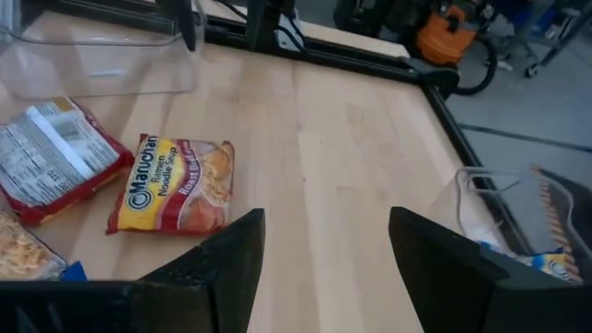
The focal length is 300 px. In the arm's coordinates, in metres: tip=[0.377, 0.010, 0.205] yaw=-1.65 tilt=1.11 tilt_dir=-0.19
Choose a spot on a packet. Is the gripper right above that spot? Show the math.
Packet: at (173, 200)
Going straight down, the gripper lands: below the picture
Error right in the picture ≈ -0.097 m
Error up in the picture ≈ 0.113 m
Picture right, in the arm's axes = (cos(yaw), sin(yaw)) = (cos(-1.65), sin(-1.65)) = (-0.079, -0.997)
Picture up, in the arm's axes = (-sin(yaw), cos(yaw)) = (0.997, -0.079)
Move = error right · picture right + error up · picture up = -0.097 · (-0.079, -0.997) + 0.113 · (0.997, -0.079) = (0.120, 0.088) m
Target = tip + move = (0.377, 0.010) + (0.120, 0.088) = (0.497, 0.098) m
Distance to move = √(0.120² + 0.088²) = 0.149 m
Lined up (within 0.02 m)? 0.149 ≥ 0.02, so no
